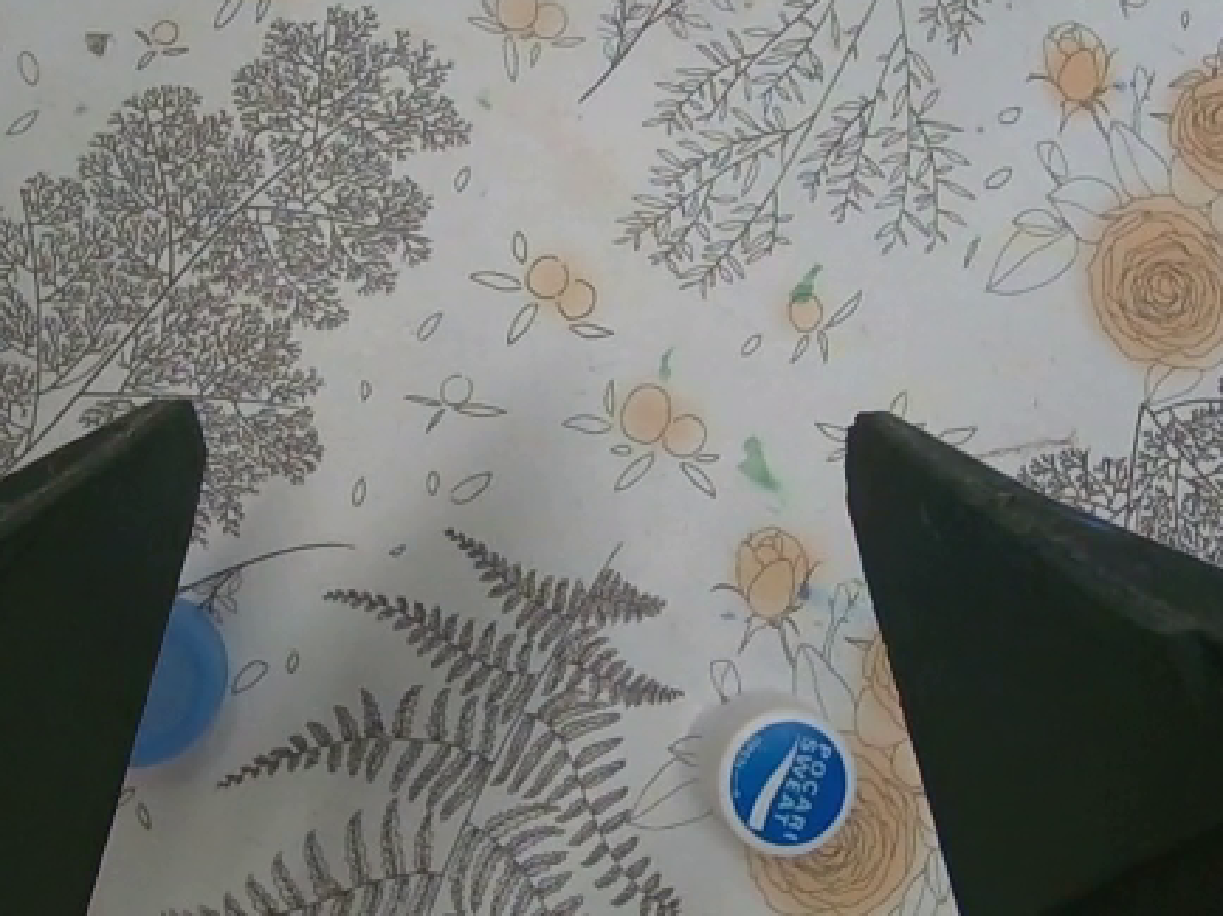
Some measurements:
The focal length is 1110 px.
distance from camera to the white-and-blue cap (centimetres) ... 22.2
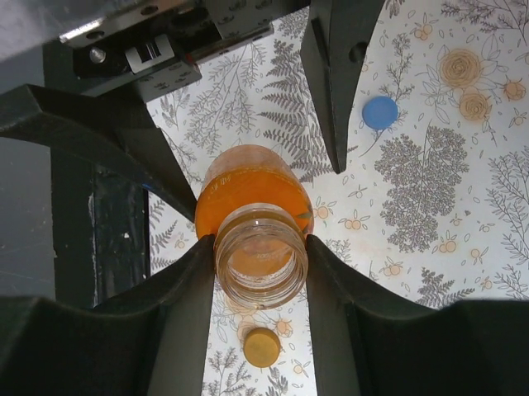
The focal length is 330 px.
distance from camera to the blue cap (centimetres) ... 32.9
